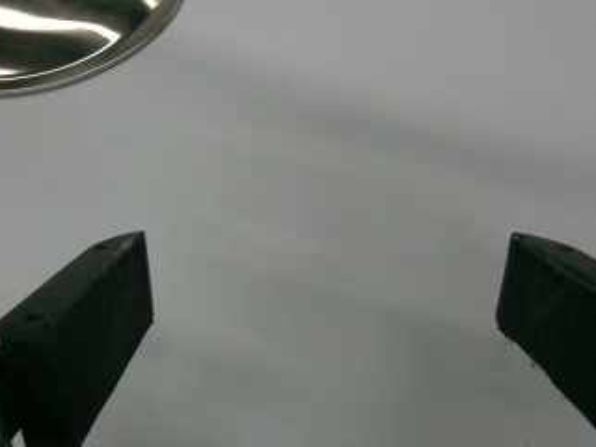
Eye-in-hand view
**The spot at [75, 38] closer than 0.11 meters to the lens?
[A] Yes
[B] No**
B

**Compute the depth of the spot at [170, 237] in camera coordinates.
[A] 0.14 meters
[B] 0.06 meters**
A

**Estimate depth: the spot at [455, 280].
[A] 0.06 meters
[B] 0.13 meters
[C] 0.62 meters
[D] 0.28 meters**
B

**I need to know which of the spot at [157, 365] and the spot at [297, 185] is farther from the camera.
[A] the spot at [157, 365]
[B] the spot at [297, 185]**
B

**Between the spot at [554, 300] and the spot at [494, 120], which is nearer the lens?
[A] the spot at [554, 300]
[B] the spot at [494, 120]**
A

